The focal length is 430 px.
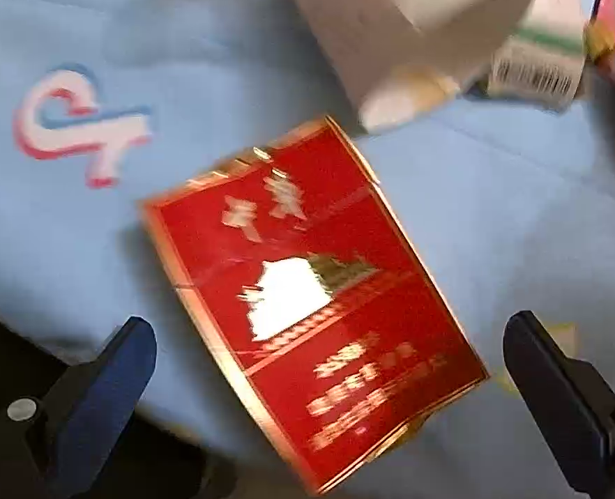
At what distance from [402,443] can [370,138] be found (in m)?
0.100

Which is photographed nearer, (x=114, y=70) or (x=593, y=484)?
(x=593, y=484)

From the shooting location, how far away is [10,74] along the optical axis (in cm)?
12.4

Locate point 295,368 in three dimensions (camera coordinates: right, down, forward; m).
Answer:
(-0.003, 0.031, 0.108)

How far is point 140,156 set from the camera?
127 mm

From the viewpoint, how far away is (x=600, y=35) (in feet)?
0.519

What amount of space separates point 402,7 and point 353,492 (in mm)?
140

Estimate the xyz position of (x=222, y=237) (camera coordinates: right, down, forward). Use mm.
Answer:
(-22, -3, 111)

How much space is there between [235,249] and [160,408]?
53mm

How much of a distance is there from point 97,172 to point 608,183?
0.201 metres

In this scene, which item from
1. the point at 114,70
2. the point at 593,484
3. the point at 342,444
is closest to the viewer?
the point at 593,484

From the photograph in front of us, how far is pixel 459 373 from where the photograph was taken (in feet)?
0.377

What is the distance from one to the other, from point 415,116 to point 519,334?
0.083 meters

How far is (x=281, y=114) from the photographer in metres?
0.136

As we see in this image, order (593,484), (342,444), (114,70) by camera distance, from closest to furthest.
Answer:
(593,484) < (342,444) < (114,70)

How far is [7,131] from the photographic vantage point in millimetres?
121

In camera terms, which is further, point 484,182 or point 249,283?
point 484,182

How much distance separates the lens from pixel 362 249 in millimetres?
117

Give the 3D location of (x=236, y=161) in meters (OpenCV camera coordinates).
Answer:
(-0.020, -0.024, 0.116)

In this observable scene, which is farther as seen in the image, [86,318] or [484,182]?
[484,182]

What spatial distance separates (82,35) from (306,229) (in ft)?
0.375

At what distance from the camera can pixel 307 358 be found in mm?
110

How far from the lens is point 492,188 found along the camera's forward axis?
0.143 m
